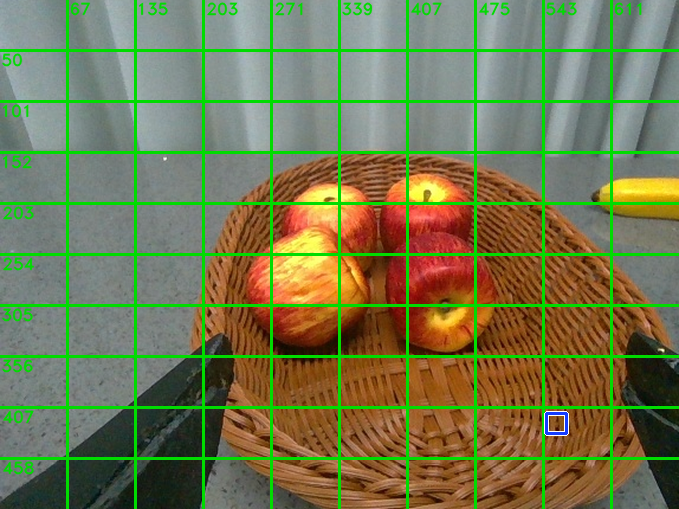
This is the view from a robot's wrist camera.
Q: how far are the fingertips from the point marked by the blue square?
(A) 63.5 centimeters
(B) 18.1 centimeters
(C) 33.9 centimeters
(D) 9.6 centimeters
B
